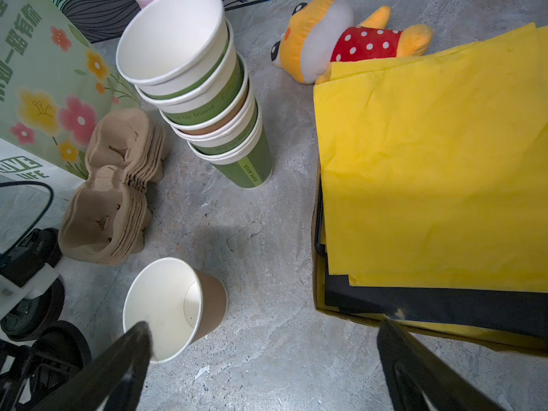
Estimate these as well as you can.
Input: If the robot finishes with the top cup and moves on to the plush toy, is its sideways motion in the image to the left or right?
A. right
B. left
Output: A
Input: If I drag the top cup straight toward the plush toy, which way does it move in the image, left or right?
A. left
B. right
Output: B
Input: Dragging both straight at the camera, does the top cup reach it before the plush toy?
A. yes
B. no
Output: A
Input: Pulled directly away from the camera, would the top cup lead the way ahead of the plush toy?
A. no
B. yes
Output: A
